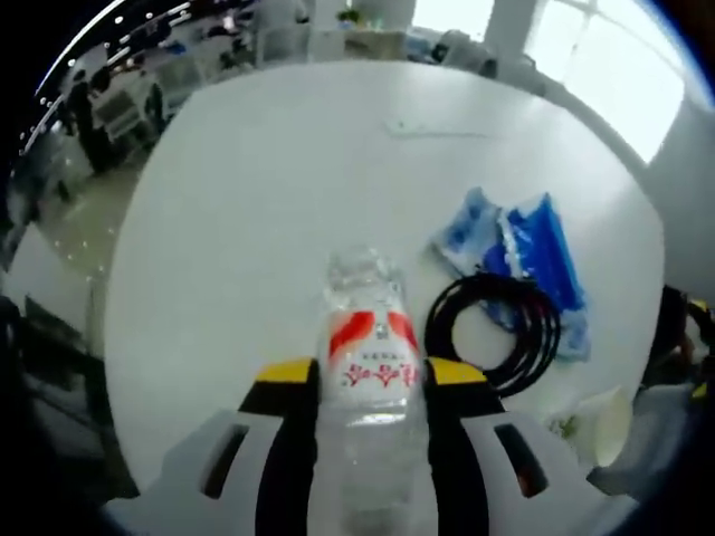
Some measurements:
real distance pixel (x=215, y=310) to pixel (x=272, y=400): 14.6 cm
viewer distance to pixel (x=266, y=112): 36.1 cm
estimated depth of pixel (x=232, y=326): 17.0 cm
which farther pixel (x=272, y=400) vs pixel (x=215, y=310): pixel (x=215, y=310)
